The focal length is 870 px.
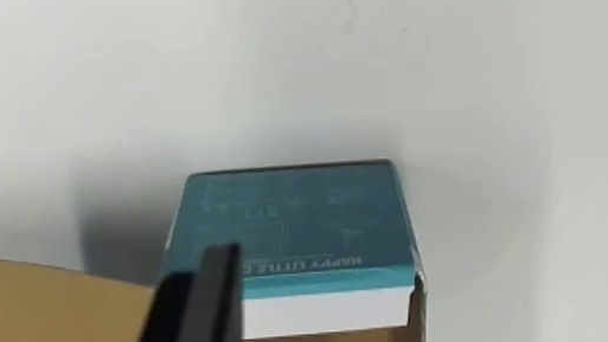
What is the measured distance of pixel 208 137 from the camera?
63.6 centimetres

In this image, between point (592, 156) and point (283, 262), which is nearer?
point (283, 262)

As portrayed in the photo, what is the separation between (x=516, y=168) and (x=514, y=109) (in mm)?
48

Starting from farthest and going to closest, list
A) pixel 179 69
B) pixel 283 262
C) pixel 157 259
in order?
pixel 157 259, pixel 179 69, pixel 283 262

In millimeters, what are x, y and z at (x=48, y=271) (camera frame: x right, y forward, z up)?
(-154, 524, -61)

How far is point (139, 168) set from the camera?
25.28 inches

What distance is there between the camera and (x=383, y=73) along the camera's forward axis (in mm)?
622

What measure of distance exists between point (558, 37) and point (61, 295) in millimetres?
381

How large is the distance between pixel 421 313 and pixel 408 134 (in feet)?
0.557

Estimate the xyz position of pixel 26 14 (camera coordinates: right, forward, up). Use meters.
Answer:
(-0.189, 0.596, 0.107)

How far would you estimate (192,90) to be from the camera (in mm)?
621

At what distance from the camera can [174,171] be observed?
64.4 cm

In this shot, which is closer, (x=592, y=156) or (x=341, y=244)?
(x=341, y=244)

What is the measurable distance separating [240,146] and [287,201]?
0.090m

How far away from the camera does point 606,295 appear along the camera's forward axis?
70.4cm

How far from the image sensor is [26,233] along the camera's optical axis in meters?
0.660

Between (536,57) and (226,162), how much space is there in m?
0.237

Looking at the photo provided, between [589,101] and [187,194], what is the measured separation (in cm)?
30.0

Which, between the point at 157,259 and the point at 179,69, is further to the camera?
the point at 157,259

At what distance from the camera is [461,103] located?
634mm

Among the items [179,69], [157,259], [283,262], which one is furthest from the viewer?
[157,259]

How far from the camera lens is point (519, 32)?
0.615 meters

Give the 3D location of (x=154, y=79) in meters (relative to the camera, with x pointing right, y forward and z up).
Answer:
(-0.106, 0.616, 0.065)
